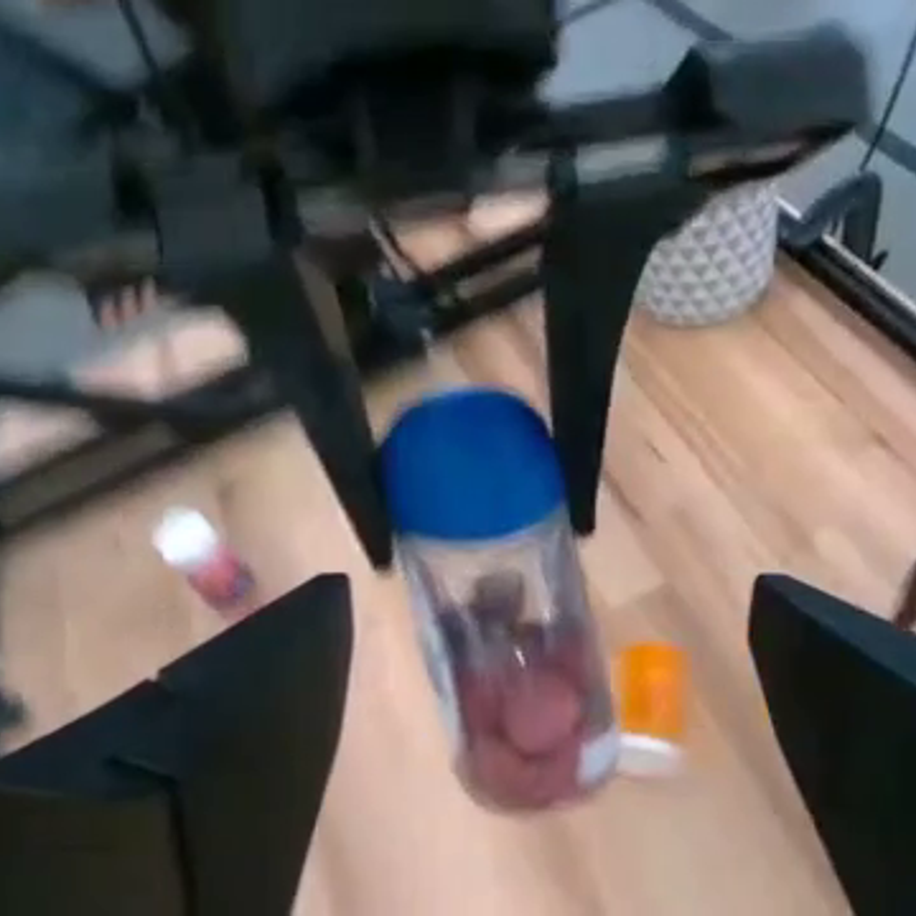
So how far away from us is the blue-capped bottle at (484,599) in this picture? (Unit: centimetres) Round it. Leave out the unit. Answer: 17
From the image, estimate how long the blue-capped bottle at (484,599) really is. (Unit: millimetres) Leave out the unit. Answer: 93
